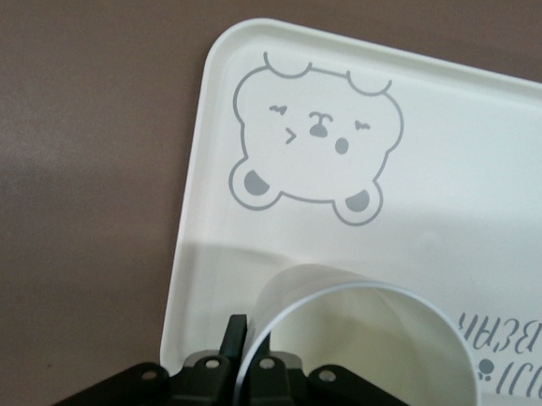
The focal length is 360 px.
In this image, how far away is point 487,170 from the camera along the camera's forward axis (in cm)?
23.1

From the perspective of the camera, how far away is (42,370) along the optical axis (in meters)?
0.204

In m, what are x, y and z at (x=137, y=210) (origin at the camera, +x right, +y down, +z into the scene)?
(-0.076, 0.004, 0.207)

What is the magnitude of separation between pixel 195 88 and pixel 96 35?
0.060 meters

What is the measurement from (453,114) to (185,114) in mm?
163

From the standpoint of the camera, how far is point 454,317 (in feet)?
0.764

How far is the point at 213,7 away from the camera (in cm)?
20.8

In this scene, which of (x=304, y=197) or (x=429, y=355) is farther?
(x=304, y=197)

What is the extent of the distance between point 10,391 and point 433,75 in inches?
12.14

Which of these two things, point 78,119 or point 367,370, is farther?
point 78,119

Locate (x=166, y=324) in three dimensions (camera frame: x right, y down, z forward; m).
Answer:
(-0.058, 0.068, 0.200)

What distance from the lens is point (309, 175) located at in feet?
0.709

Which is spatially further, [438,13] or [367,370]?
[438,13]

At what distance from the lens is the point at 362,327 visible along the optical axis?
7.36 inches

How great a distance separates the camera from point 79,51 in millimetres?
200

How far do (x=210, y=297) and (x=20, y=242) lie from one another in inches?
4.32

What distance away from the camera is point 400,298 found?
161 millimetres

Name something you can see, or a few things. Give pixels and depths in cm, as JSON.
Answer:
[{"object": "cup", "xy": [362, 349], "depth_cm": 18.5}, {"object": "tray", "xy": [493, 170], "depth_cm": 23.1}]
